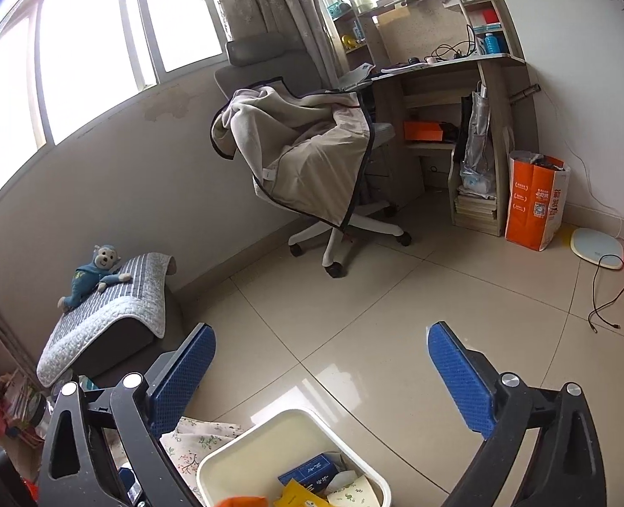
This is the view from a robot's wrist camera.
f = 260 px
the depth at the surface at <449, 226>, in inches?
42.5 in
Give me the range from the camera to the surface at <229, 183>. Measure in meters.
1.242 m
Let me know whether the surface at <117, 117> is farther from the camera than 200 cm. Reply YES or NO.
NO
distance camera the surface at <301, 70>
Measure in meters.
1.086 m
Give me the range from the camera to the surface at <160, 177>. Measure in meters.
1.055 m
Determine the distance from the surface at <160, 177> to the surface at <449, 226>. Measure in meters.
1.355 m
